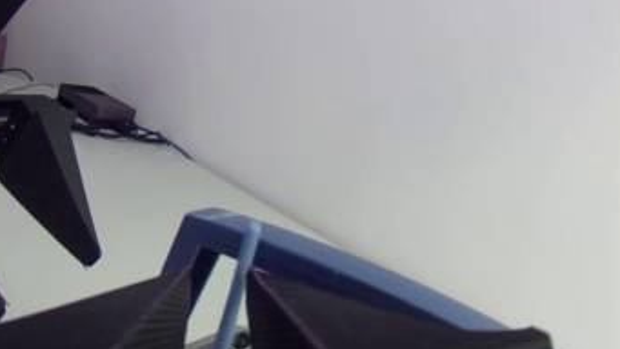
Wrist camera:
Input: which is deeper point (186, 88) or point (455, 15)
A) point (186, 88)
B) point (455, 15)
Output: A)
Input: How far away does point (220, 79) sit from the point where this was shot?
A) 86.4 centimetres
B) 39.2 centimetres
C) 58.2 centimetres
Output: A)
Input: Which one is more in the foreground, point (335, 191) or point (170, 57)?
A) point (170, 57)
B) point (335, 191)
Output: B)
